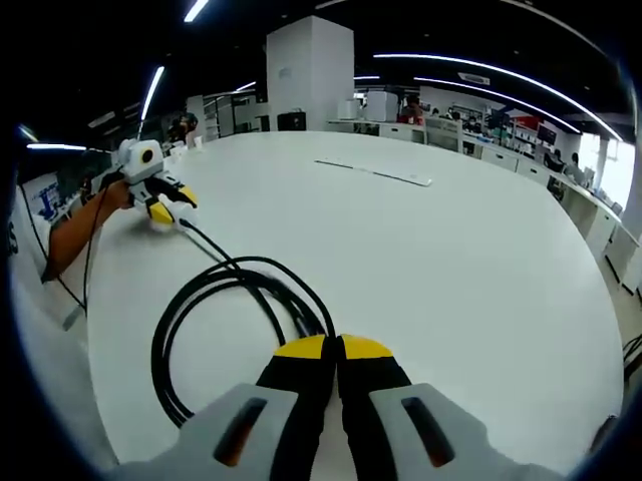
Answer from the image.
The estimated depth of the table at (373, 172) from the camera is 44 centimeters.
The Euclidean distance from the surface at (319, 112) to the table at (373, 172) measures 282 centimeters.
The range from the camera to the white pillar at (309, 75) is 226 centimeters.
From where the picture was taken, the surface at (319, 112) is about 263 centimeters away.
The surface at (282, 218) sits 28 centimeters from the camera.
